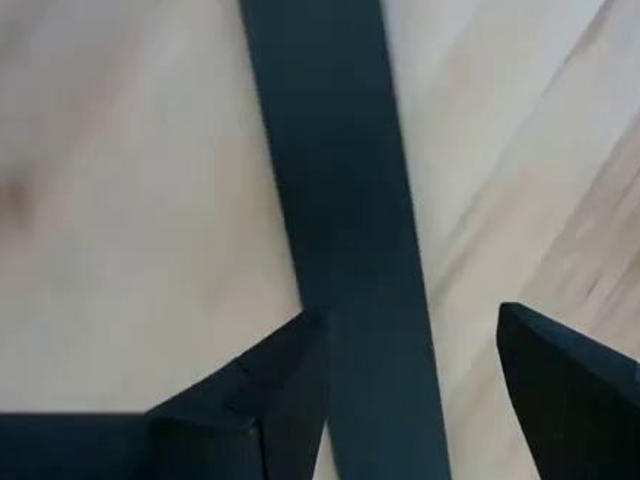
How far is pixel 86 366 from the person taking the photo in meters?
0.170

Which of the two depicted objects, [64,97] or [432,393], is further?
[432,393]

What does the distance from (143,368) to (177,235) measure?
0.050 m

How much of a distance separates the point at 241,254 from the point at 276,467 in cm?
11.6

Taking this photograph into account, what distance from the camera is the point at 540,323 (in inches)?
3.39

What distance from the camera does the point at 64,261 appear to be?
16.3 cm

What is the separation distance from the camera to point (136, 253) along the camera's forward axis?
16.8 centimetres

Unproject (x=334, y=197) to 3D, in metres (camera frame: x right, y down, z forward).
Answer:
(0.006, -0.016, 0.181)

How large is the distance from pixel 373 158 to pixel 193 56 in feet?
0.240

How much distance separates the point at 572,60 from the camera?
7.66 inches

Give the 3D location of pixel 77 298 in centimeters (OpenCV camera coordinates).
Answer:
(-8.2, 2.0, 16.6)

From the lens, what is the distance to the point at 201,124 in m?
0.166

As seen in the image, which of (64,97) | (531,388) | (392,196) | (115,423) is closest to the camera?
(115,423)

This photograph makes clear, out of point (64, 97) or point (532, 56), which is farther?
point (532, 56)

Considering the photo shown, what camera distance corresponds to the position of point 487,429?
0.217 metres

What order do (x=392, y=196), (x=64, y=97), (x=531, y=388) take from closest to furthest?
1. (x=531, y=388)
2. (x=64, y=97)
3. (x=392, y=196)

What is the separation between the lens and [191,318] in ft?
0.578

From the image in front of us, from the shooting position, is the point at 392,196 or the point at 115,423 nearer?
the point at 115,423

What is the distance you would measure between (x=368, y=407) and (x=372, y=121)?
0.117 m

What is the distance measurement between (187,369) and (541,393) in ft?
0.441

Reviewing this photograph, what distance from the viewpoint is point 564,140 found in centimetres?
20.1

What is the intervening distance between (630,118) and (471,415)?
15.6cm

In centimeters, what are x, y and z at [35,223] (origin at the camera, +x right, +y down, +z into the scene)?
(-9.2, -0.5, 15.9)
